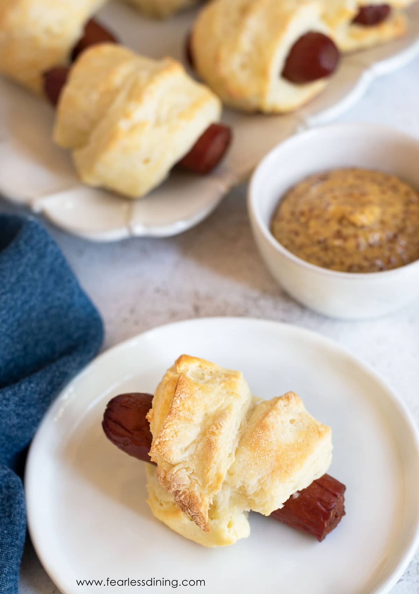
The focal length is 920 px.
1. What is the true 3D distance from the crescent roll dough near 227,453 to the hot dog sausage near 295,510? Tell me briefly.
About 3.9cm, straight-line.
2. Before I go further, how long is the hot dog sausage near 295,510? Tell me briefly.
Roughly 11.4cm.
3. Before I do anything, I need to know how wide the hot dog sausage near 295,510 is. Tell me briefly.
Close to 3.0cm.
